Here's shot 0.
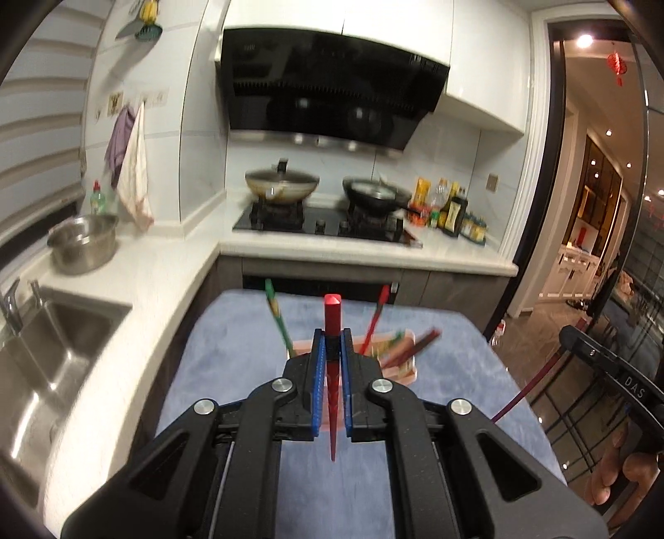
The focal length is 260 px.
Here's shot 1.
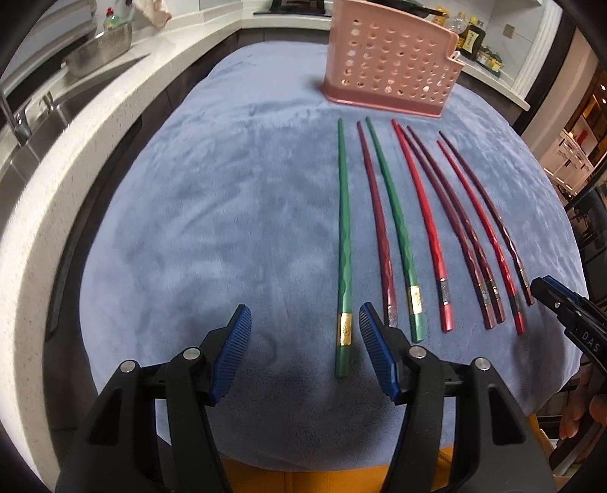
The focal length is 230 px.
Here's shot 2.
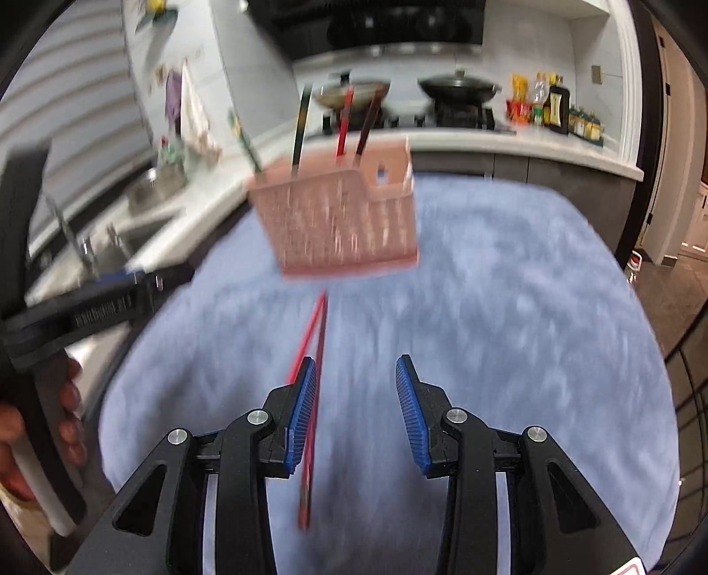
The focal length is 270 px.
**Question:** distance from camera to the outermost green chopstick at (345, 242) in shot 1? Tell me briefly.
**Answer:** Roughly 160 mm.

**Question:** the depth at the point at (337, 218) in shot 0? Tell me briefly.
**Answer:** About 1174 mm from the camera.

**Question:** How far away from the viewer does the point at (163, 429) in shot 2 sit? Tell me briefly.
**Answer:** Looks like 219 mm.

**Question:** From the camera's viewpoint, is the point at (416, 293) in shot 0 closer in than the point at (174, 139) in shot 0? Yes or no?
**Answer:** No

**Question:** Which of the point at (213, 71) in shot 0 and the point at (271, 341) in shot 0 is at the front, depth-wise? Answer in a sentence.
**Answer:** The point at (271, 341) in shot 0 is closer.

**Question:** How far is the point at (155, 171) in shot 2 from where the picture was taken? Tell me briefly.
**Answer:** 750 mm from the camera.

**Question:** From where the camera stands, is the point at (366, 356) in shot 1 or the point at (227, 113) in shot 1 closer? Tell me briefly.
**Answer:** The point at (366, 356) in shot 1.

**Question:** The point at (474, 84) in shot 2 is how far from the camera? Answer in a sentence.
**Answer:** That's 665 mm.

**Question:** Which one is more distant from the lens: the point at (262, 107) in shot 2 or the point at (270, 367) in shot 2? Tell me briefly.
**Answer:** the point at (262, 107) in shot 2

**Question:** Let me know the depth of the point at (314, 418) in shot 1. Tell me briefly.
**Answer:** 111 mm or so.

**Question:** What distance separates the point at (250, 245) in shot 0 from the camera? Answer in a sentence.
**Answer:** That's 808 mm.

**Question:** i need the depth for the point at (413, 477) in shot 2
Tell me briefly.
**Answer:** Somewhere near 166 mm.

